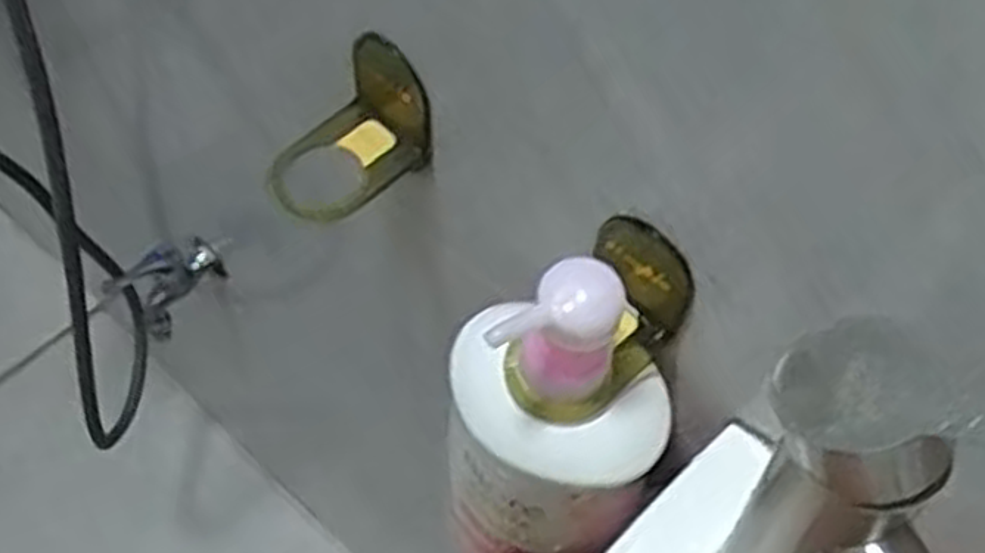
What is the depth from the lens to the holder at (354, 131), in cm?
48.2
